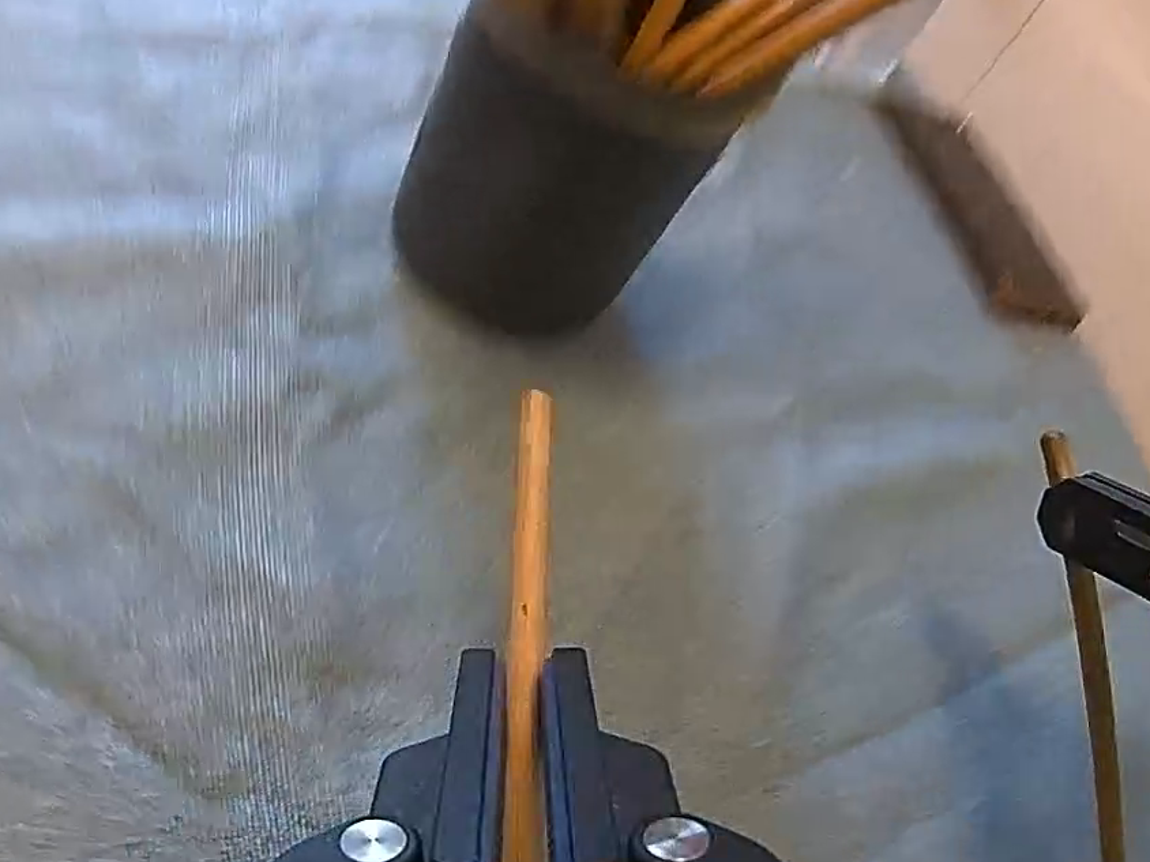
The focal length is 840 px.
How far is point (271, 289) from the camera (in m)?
0.220
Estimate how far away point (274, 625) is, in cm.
17.6
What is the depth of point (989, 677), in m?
0.238
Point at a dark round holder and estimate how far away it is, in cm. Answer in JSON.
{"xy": [549, 168], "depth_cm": 18.7}
